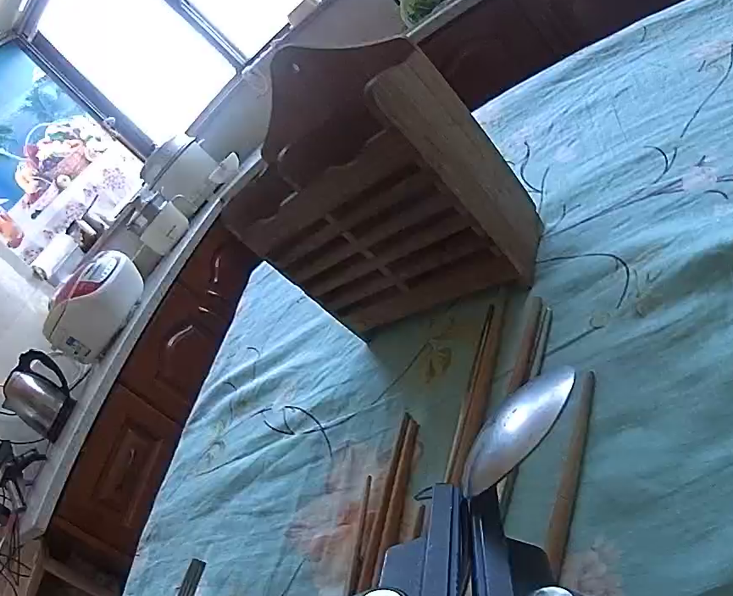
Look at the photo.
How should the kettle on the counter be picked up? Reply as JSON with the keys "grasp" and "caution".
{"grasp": "hold it by its black handle", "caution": "keep it upright and avoid touching the body, as it may be hot"}
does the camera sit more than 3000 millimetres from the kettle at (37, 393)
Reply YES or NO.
NO
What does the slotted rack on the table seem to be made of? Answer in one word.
Wood
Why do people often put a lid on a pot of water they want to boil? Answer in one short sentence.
A lid keeps the heat in, so the water boils faster.
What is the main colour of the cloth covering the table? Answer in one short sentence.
The cloth is mainly light blue-green.
